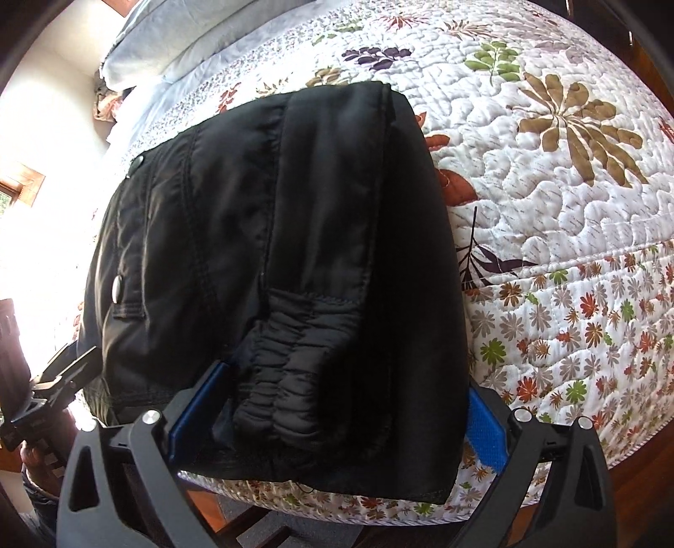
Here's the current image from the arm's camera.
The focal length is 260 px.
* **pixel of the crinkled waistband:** (291, 371)
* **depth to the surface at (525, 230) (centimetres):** 12
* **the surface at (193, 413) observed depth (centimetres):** 7
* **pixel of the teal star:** No teal star in view
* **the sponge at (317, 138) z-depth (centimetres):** No sponge in view
